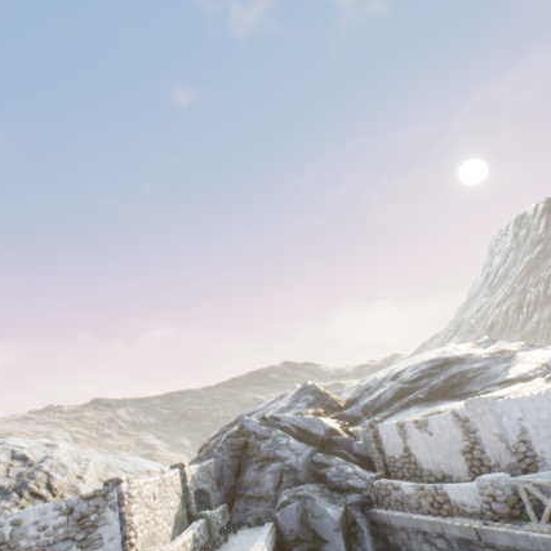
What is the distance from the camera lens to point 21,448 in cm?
2006

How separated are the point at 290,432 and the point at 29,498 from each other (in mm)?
12341

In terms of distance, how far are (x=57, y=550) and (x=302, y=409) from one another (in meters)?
18.2

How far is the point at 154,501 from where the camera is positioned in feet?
46.3

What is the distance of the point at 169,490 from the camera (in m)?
15.8

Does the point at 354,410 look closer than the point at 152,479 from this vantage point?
No

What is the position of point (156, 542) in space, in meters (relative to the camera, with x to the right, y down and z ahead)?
(-4.07, 9.04, 13.43)

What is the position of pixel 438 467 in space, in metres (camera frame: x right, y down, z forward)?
(5.53, 6.78, 15.33)

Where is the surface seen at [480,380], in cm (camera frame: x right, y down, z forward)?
(1225, 649, 2717)

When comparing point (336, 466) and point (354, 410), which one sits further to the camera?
point (354, 410)

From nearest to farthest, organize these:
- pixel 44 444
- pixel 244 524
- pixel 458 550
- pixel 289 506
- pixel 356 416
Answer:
pixel 458 550 < pixel 289 506 < pixel 244 524 < pixel 44 444 < pixel 356 416

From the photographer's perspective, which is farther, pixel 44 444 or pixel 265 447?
pixel 44 444

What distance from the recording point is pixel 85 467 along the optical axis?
2076 centimetres

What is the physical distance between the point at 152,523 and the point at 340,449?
32.7 ft

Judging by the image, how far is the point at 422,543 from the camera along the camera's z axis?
47.9ft

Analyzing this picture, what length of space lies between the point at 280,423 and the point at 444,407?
8.73m

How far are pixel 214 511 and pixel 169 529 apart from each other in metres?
3.82

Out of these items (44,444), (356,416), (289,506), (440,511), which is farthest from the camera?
(356,416)

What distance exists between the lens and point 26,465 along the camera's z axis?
1858 centimetres

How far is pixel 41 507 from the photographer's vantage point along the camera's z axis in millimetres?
10766

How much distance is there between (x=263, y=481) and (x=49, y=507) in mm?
10639

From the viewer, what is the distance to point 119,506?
11696mm

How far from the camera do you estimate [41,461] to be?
62.5 feet
